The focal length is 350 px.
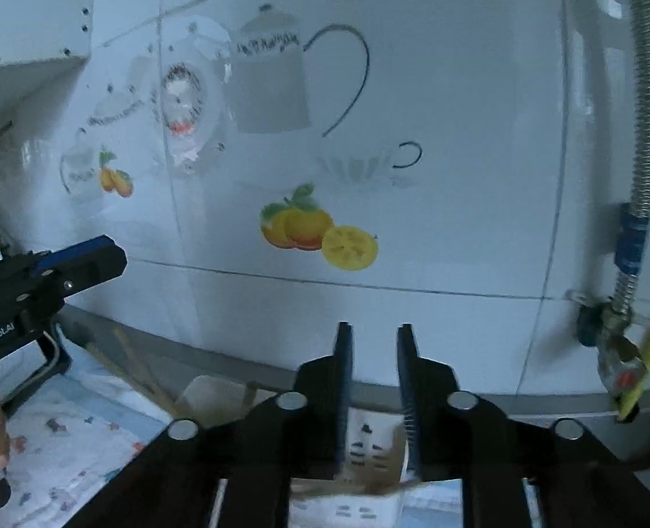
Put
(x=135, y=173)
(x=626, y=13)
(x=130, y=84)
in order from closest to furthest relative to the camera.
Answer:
(x=626, y=13)
(x=130, y=84)
(x=135, y=173)

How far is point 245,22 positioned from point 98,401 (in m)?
0.550

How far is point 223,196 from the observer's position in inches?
11.63

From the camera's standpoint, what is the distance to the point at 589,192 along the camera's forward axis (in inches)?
7.56

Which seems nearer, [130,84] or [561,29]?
[561,29]

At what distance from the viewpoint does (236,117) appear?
0.261 metres

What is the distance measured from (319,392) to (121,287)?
0.428 metres

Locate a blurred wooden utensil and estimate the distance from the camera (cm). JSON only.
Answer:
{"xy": [347, 486], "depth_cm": 22.6}

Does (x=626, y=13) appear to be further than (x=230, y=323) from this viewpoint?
No

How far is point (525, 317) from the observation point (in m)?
0.248

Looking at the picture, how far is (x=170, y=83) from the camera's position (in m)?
0.267

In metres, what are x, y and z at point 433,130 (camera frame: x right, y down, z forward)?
(0.071, -0.089, 0.217)

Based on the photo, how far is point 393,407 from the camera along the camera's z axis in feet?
0.995

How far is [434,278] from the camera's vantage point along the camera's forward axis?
26.2cm

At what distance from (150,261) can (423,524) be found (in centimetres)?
40.1

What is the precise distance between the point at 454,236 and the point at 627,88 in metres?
0.173

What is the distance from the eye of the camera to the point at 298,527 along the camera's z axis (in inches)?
11.28

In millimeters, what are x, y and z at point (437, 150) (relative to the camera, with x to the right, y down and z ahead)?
(75, -77, 222)
